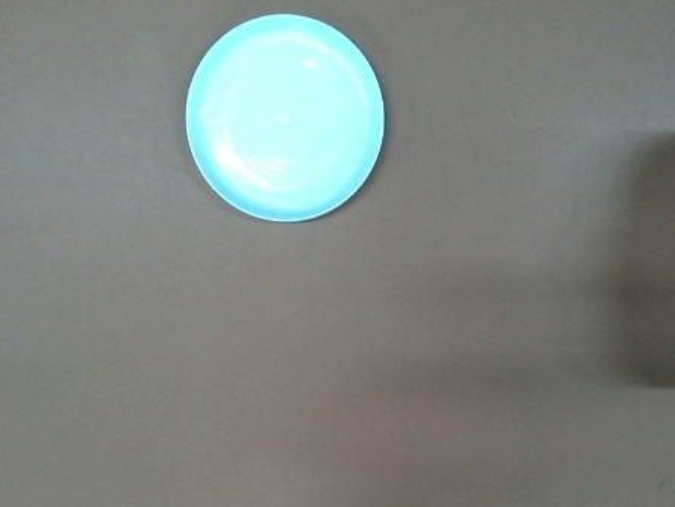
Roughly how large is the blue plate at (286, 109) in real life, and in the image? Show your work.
True size ≈ 18.5 cm
Edges: (285, 15), (285, 220)
Apparent size = 220 - 15 = 205 px
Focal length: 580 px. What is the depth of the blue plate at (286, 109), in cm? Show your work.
Distance = focal length * true size / apparent size = 580 * 18.5 / 205 = 52.3 cm
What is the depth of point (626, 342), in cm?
60.1
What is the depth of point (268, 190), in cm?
56.8
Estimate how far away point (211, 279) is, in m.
0.59
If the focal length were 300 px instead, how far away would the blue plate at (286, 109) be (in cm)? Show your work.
Distance = focal length * true size / apparent size = 300 * 18.5 / 205 = 27.1 cm
